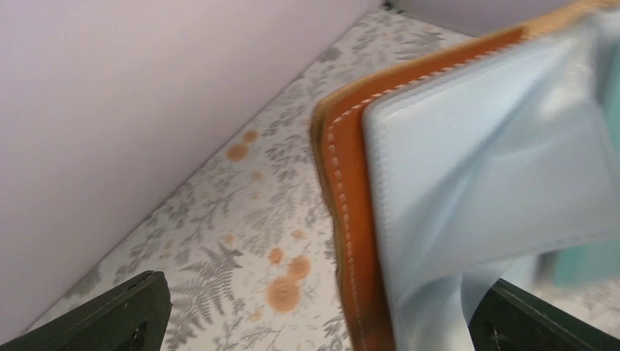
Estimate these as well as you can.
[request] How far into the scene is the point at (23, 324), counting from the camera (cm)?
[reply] It's roughly 44cm from the lens.
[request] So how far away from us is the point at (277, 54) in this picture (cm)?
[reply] About 58cm from the camera.
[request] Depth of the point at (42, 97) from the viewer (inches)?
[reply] Depth: 13in.
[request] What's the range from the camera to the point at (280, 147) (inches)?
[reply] 22in or so.
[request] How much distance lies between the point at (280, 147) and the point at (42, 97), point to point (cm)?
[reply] approx 33cm
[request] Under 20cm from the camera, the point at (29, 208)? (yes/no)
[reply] No
